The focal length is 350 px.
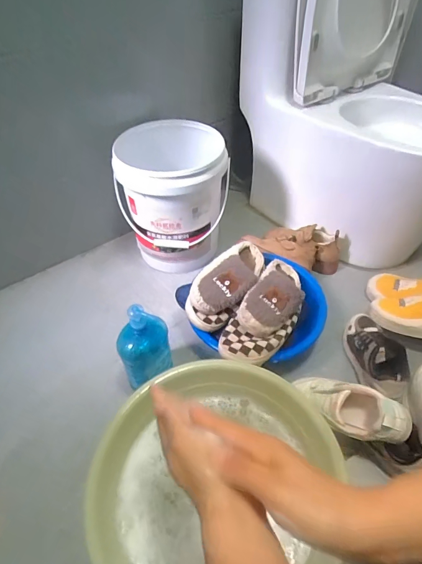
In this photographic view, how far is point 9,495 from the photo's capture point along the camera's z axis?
0.696m

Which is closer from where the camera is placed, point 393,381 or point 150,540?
point 150,540

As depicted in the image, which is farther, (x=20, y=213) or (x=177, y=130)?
(x=20, y=213)

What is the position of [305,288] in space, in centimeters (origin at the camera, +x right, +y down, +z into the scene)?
(24.4, 1.7, 91.0)

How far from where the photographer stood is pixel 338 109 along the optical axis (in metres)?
0.968

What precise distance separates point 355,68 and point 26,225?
1.069 metres

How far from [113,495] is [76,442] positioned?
0.846 feet

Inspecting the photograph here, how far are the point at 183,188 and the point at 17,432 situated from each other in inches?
25.69

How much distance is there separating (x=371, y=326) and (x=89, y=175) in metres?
0.906

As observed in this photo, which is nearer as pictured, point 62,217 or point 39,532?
point 39,532

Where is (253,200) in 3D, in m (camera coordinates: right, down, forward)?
(0.152, -0.290, 1.252)

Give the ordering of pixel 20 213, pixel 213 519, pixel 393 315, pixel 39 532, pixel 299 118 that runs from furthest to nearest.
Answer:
pixel 20 213, pixel 299 118, pixel 393 315, pixel 39 532, pixel 213 519

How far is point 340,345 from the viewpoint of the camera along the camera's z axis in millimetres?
908

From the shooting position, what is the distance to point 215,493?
0.264 metres

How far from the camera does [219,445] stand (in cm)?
28.6

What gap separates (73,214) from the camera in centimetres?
113.6

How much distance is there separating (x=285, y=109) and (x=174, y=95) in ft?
2.072

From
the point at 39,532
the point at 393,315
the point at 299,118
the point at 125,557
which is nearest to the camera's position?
the point at 125,557

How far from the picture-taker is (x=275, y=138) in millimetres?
1036

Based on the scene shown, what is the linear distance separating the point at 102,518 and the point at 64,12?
1.483 meters

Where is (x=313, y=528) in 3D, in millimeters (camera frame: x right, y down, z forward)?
(67, 161, 230)

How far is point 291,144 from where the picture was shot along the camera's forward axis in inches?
40.34

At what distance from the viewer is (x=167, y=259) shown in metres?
1.036
